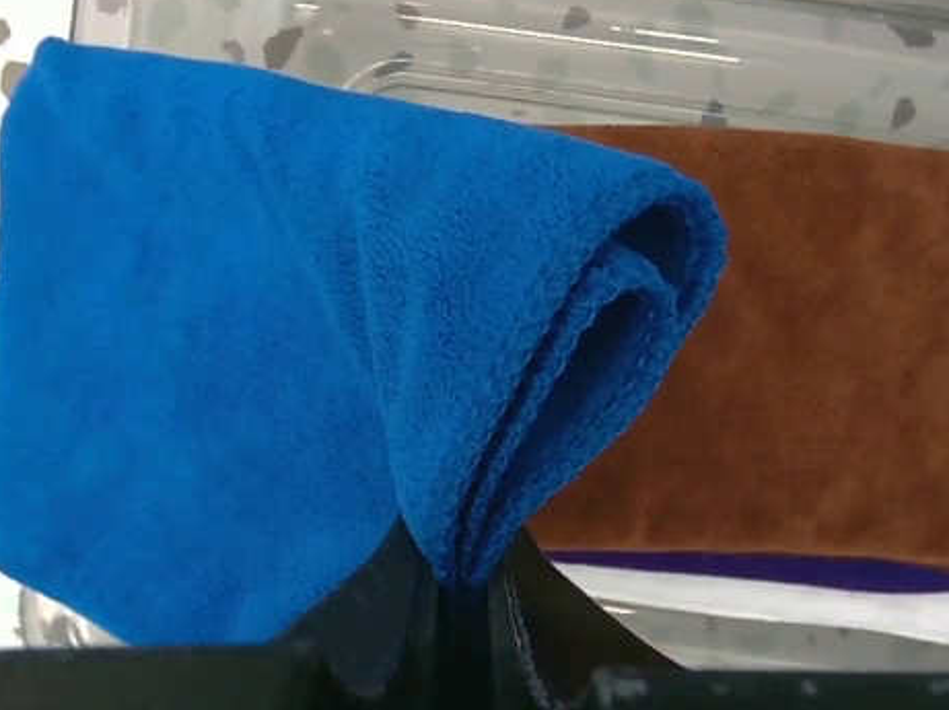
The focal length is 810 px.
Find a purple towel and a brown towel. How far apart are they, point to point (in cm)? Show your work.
Purple towel: pixel (822, 573), depth: about 30.1 cm
Brown towel: pixel (877, 389), depth: about 27.1 cm
Difference in the image plane: about 6.8 cm
Depth difference = 30.1 - 27.1 = 3.0 cm
Distance = sqrt(difference in the image plane^2 + depth difference^2) = sqrt(6.8^2 + 3.0^2) = 7.4 cm
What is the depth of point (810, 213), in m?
0.270
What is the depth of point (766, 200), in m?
0.271
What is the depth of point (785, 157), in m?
0.271
